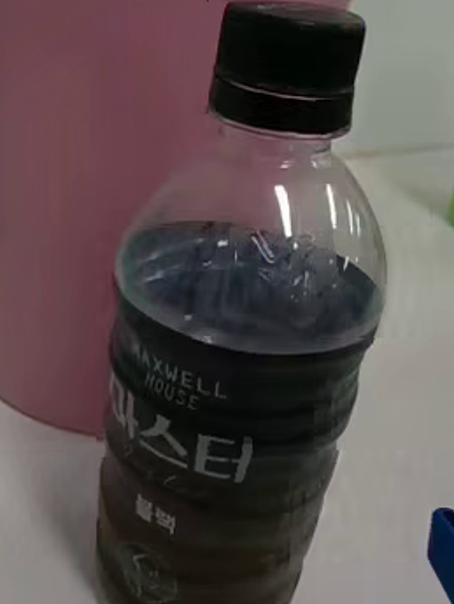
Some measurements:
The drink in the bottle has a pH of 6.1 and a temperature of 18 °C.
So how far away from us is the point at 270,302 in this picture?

15.0 cm

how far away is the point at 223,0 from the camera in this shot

20.9 cm

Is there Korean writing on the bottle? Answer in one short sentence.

Yes, there is Korean writing on the bottle.

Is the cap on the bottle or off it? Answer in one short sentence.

The cap is on the bottle.

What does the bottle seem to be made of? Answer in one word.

Plastic

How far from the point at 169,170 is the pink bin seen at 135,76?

3.2 cm

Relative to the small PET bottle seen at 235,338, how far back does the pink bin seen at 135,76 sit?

6.6 cm

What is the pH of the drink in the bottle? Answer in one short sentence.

The drink has a pH of 6.1.

